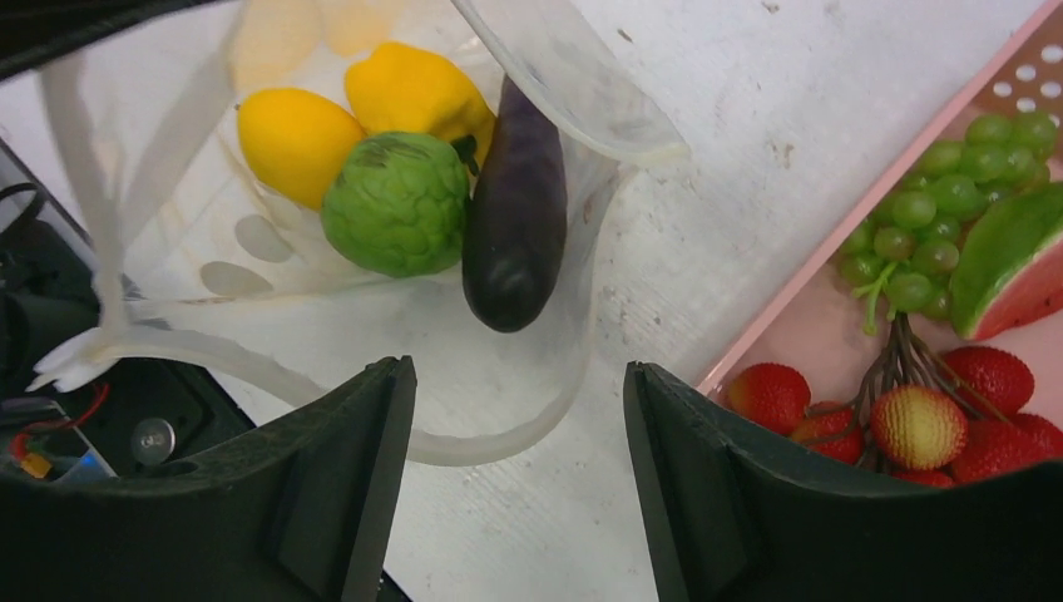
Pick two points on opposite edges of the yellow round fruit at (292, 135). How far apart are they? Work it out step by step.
Actual size ≈ 5.9 cm
Endpoints: (263, 183), (318, 94)
Size in pixels = √((318 − 263)² + (183 − 94)²) = 105 px
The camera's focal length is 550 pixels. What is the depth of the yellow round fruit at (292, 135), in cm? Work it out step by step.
Depth = focal length × actual size / size in pixels = 550 × 5.9 / 105 = 30.9 cm
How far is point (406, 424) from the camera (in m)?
0.14
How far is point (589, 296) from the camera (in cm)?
33.3
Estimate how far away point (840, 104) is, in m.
0.33
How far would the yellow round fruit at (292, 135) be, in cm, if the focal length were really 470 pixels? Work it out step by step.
Depth = focal length × actual size / size in pixels = 470 × 5.9 / 105 = 26.4 cm
